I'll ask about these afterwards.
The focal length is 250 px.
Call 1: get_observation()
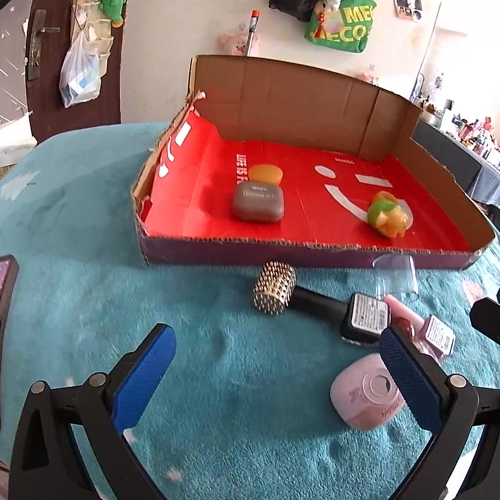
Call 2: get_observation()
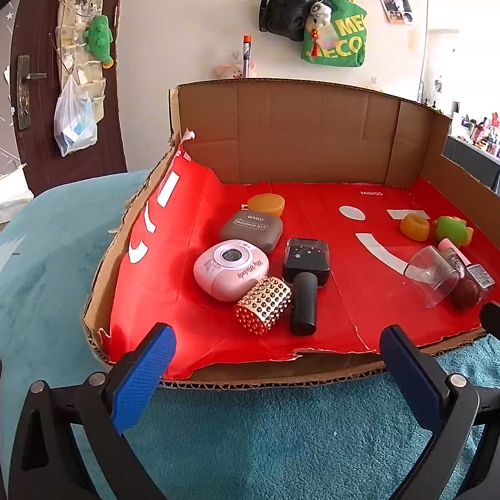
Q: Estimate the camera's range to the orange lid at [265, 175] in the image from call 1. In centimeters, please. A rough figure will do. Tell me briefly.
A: Roughly 26 cm.
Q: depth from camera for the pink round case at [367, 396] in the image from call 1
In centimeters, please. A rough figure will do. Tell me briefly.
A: About 12 cm.
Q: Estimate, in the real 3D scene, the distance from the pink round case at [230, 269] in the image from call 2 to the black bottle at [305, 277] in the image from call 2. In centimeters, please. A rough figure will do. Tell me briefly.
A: Looks like 5 cm.
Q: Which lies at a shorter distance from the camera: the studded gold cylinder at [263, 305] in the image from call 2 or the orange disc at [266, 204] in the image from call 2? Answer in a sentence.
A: The studded gold cylinder is nearer the lens.
